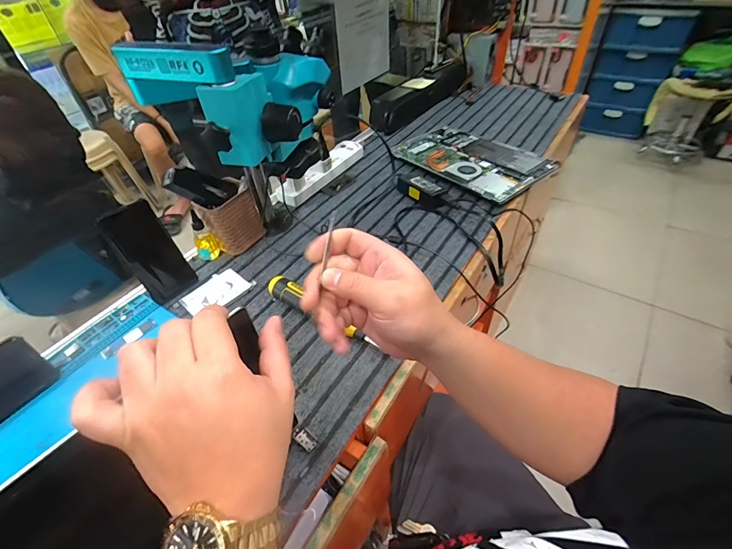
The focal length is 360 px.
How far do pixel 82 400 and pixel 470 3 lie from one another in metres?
1.249

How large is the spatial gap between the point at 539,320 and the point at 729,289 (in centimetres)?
71.9

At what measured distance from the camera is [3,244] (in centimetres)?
86.1

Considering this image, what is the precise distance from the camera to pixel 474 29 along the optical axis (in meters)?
1.046

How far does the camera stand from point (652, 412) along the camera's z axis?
331mm

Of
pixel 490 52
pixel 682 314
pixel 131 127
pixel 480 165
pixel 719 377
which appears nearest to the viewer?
pixel 480 165

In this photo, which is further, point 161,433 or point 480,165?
point 480,165

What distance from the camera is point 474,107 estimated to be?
1027 mm

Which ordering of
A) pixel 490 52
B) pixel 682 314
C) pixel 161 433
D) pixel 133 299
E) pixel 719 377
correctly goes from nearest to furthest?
pixel 161 433 → pixel 133 299 → pixel 490 52 → pixel 719 377 → pixel 682 314

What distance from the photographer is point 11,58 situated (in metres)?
1.697

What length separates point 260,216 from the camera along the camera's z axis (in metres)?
0.688

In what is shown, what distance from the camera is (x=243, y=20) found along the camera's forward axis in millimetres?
798

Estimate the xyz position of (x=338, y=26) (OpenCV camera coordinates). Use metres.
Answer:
(-0.058, -0.524, 0.756)

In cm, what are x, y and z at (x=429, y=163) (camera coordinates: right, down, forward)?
(14.4, -25.1, 81.2)

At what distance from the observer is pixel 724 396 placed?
1.187 metres

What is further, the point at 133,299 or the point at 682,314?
the point at 682,314

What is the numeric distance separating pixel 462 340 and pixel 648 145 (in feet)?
7.984

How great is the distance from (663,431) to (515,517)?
26.3 centimetres

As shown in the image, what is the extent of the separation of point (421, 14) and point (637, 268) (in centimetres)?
145.7

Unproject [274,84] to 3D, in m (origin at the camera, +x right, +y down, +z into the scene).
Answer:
(-0.137, -0.284, 0.535)

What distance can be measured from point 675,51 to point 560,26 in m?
0.965

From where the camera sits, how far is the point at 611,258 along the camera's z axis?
1.679m

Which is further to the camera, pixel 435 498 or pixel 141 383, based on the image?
pixel 435 498
